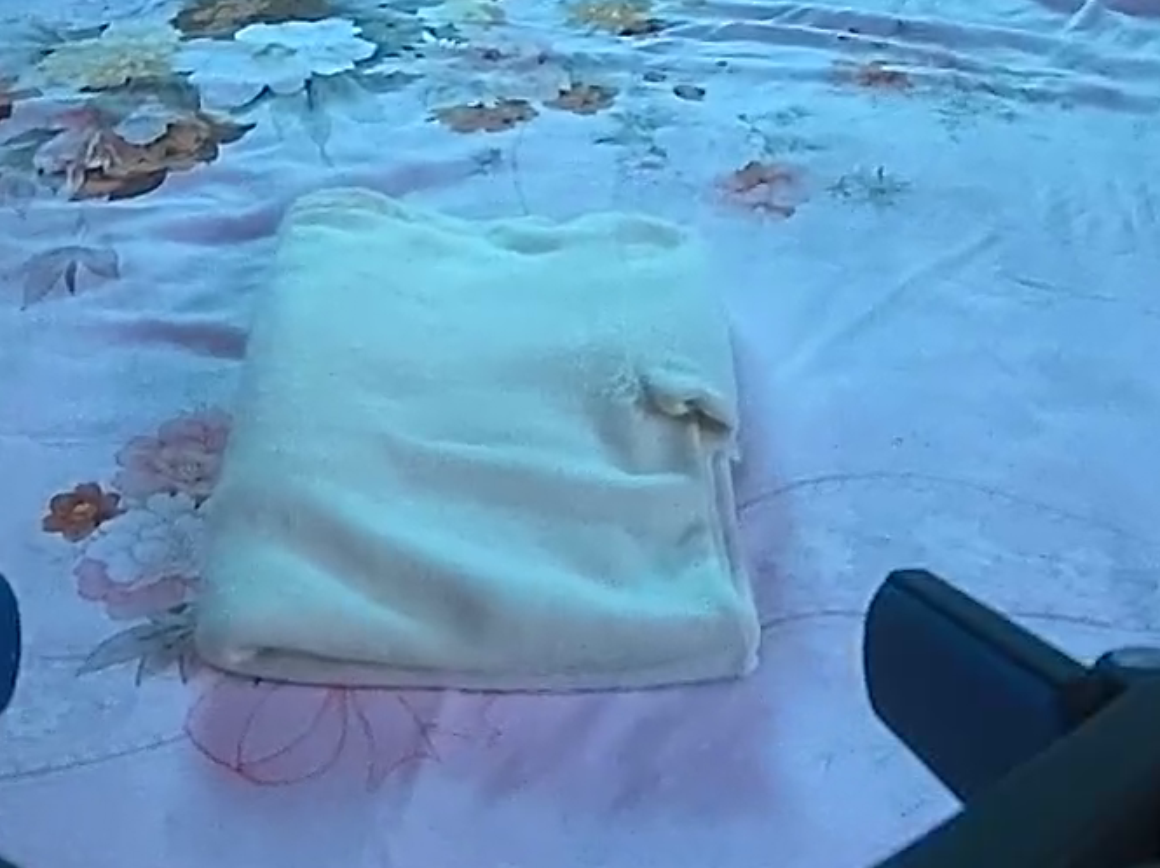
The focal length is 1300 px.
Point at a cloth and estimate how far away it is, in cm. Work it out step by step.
Location: (482, 461)
Edges: (231, 430), (731, 456)
Size in the image = √((731 − 231)² + (456 − 430)²) = 501 px
Actual size ≈ 18.8 cm
Depth = focal length × actual size / size in the image = 1300 × 18.8 / 501 = 48.8 cm
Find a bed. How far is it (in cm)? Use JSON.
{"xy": [1091, 206], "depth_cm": 67.1}
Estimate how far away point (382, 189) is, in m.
0.698
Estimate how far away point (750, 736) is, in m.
0.386
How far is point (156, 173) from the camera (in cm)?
73.1
